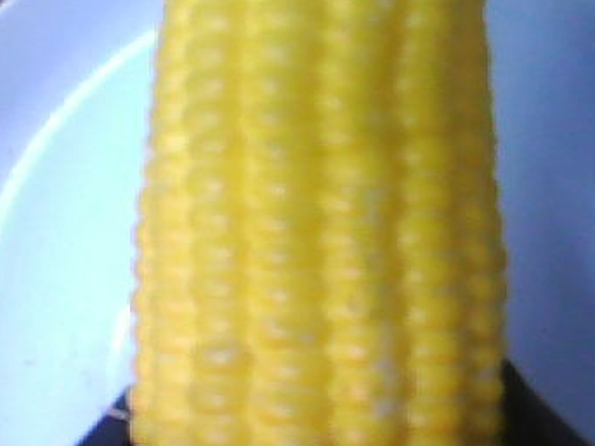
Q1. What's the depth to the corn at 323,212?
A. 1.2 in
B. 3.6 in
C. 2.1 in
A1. B

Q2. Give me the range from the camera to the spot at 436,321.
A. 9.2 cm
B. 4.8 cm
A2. A

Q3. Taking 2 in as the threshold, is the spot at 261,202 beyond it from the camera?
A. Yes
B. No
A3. A

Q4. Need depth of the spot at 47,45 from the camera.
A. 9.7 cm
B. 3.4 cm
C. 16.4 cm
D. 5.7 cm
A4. C

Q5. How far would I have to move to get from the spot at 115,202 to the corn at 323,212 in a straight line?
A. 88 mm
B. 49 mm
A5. A

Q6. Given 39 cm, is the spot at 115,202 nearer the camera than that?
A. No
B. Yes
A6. B

